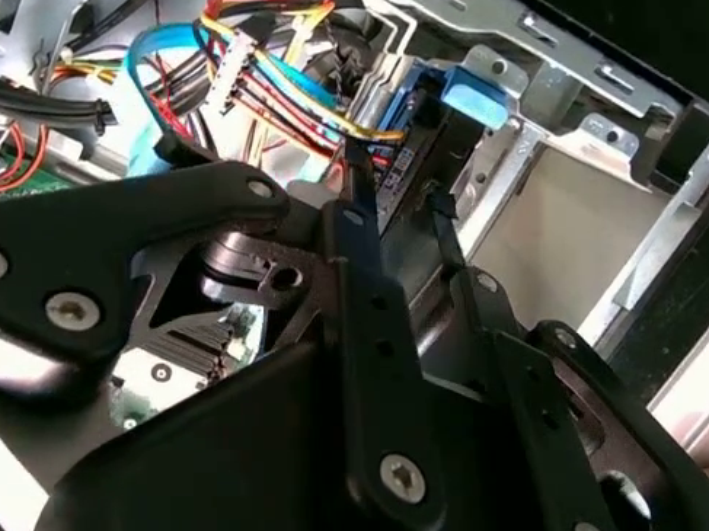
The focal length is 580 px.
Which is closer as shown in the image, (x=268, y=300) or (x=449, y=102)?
(x=268, y=300)

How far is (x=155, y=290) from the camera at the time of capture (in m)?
0.092

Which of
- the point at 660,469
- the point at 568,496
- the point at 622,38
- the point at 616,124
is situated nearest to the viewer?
the point at 568,496

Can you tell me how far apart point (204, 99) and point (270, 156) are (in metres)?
0.059

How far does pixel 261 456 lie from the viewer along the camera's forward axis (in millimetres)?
68

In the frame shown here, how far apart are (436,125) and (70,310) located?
112 millimetres

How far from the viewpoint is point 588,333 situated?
16.3 centimetres

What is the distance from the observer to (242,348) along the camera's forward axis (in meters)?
0.312

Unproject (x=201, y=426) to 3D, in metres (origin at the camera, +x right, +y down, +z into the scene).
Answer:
(-0.018, 0.019, 0.068)

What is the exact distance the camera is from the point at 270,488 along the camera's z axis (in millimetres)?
65

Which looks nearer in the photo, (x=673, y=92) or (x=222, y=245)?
(x=222, y=245)

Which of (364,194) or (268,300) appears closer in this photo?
(268,300)

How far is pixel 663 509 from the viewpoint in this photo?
9.1 centimetres

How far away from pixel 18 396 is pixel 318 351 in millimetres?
39

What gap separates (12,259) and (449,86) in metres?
0.108

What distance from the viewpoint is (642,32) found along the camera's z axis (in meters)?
0.128

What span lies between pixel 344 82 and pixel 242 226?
0.603ft

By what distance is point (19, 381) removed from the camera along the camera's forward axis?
6.5 centimetres

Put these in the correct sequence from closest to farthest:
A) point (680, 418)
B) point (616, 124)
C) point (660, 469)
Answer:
1. point (660, 469)
2. point (616, 124)
3. point (680, 418)

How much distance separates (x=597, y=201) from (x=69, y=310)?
18.7cm

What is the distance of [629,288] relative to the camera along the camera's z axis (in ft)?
0.518

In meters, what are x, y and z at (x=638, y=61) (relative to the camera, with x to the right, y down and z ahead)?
(0.066, -0.048, 0.131)

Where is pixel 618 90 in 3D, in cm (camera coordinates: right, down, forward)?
(6.5, -4.3, 13.9)
